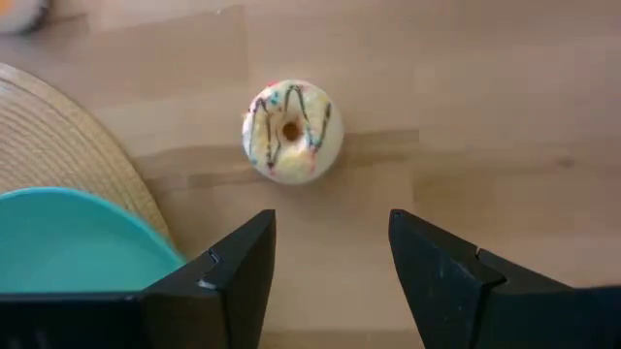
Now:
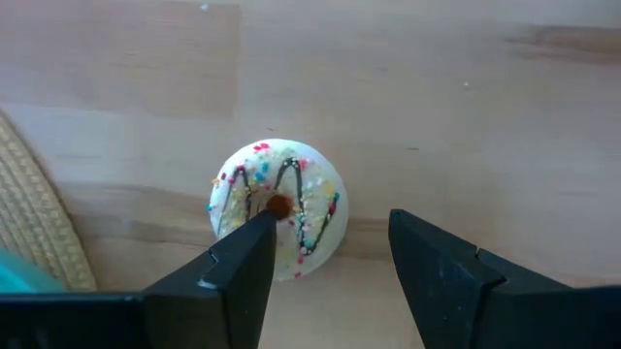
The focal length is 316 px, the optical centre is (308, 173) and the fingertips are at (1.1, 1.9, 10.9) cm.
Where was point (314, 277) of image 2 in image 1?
[324, 185]
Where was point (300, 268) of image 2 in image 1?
[313, 162]
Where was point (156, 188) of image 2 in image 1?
[203, 145]
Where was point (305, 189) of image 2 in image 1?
[305, 103]
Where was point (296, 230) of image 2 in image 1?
[305, 136]
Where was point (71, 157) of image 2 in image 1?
[140, 137]
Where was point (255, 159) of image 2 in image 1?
[268, 90]
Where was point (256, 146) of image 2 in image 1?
[268, 85]
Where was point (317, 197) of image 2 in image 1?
[316, 105]
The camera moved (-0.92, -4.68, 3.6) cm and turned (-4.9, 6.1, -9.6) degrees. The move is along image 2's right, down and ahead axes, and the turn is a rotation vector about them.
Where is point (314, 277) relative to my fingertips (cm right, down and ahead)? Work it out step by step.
In image 1: (324, 185)
Lens distortion: small
Without the rotation = (324, 185) rotated by (4.9, -6.1, 9.6) degrees = (290, 158)
Parallax in y = 158 - 277 = -119 px
Pixels from centre = 158 - 173 = -15 px
Depth = (focal length · move down - pixels from centre · move ahead) / parallax = (316 · (-4.68) - (-15) · 3.6) / (-119) = (-1478.88 - (-54)) / (-119) = -1424.88 / (-119) = 12.0 cm
Right of the camera = (x - centre x) · depth / focal length = (314 - 308) · 12.0 / 316 = 0.2 cm
Down from the camera = (y - centre y) · depth / focal length = (277 - 173) · 12.0 / 316 = 3.9 cm
Offset = (right, down, depth) - fingertips = (0.2, 3.9, 12.0) - (1.1, 1.9, 10.9) = (-0.9, 2.0, 1.1) cm
Would closing now pinch that exact spot? no
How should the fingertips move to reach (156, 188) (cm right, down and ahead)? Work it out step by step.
In image 1: (203, 145)
Lens distortion: small
Without the rotation = (203, 145) rotated by (4.9, -6.1, 9.6) degrees = (171, 95)
Parallax in y = 95 - 188 = -93 px
Pixels from centre = 95 - 173 = -78 px
Depth = (focal length · move down - pixels from centre · move ahead) / parallax = (316 · (-4.68) - (-78) · 3.6) / (-93) = (-1478.88 - (-280.8)) / (-93) = -1198.08 / (-93) = 12.9 cm
Right of the camera = (x - centre x) · depth / focal length = (156 - 308) · 12.9 / 316 = -6.2 cm
Down from the camera = (y - centre y) · depth / focal length = (188 - 173) · 12.9 / 316 = 0.6 cm
Offset = (right, down, depth) - fingertips = (-6.2, 0.6, 12.9) - (1.1, 1.9, 10.9) = (-7.3, -1.3, 2.0) cm
Would closing now pinch that exact spot? no
